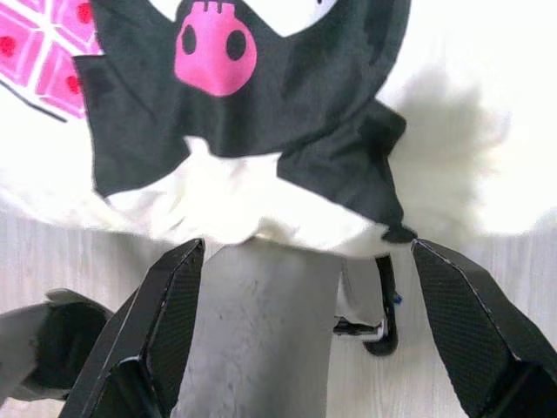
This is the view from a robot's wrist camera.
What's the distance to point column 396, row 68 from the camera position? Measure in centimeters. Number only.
14.9
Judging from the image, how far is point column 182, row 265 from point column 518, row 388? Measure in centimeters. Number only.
7.7
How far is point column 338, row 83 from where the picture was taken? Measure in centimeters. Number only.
15.2
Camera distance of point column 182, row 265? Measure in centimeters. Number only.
9.0
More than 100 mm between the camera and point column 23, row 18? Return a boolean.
True
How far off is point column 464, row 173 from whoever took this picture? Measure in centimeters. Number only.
16.8
